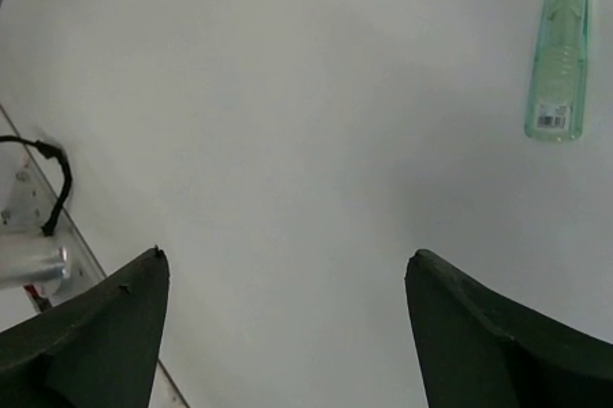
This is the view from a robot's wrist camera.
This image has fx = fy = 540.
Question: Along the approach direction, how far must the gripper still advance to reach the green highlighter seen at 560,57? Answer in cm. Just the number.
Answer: 14.5

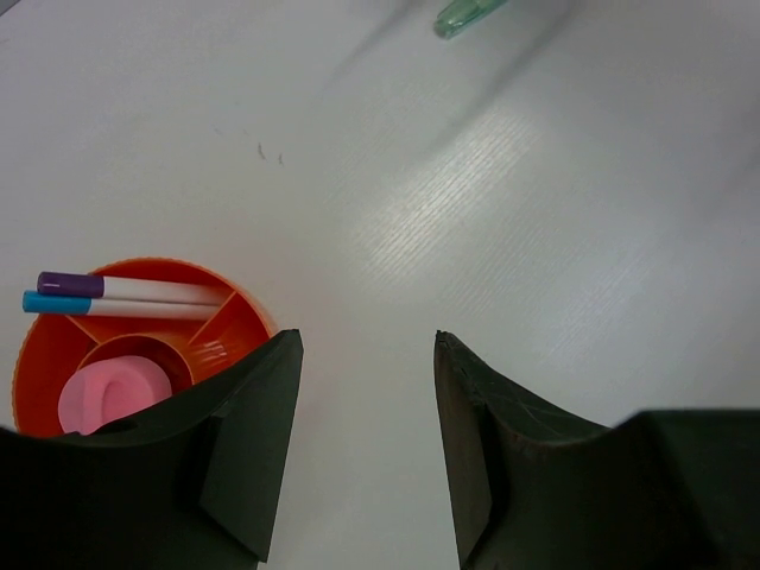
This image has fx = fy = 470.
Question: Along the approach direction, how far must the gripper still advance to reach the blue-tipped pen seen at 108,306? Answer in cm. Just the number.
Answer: 8.3

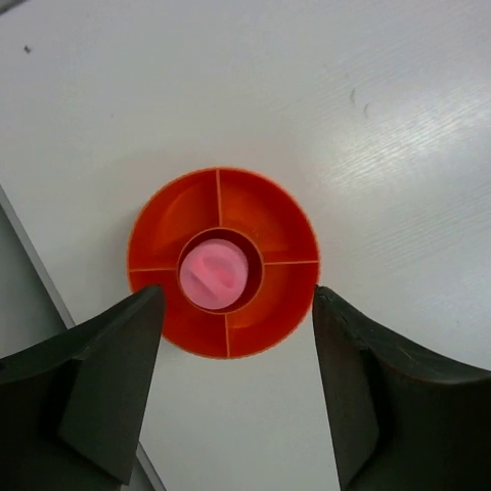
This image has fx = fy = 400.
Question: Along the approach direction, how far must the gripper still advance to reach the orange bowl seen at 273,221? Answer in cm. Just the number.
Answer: 15.0

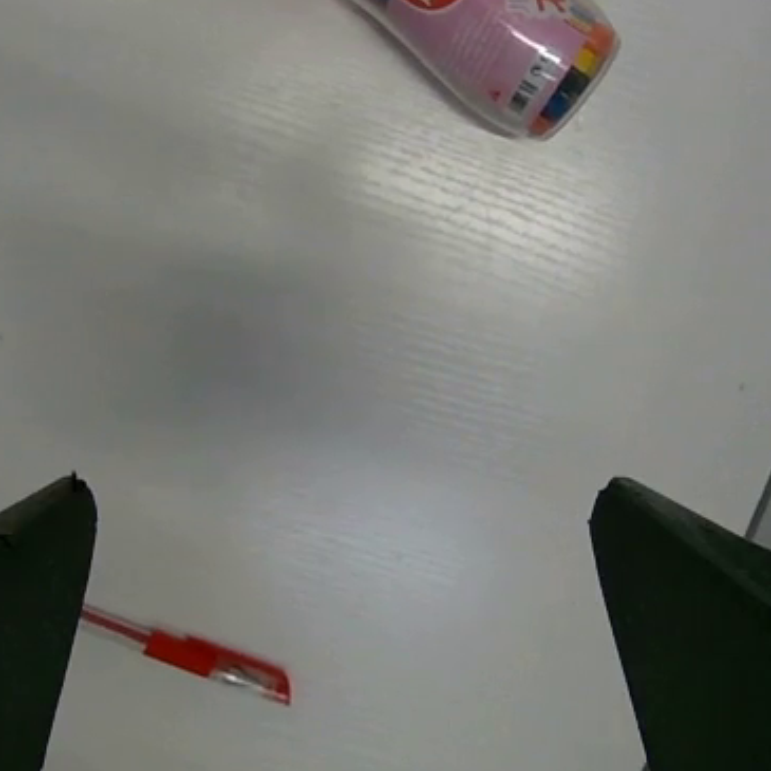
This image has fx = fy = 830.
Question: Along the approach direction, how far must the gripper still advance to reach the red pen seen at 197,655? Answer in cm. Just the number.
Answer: 5.9

